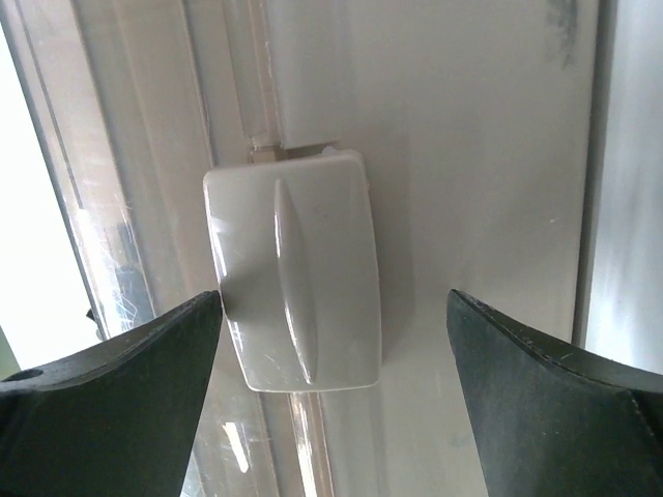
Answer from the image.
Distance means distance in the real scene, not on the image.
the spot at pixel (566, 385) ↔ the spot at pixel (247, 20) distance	13.2 cm
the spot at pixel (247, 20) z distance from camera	12.8 cm
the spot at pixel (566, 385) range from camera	7.1 cm
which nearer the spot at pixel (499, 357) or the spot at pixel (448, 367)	the spot at pixel (499, 357)
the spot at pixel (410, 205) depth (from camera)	14.6 cm
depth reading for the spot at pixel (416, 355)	16.7 cm
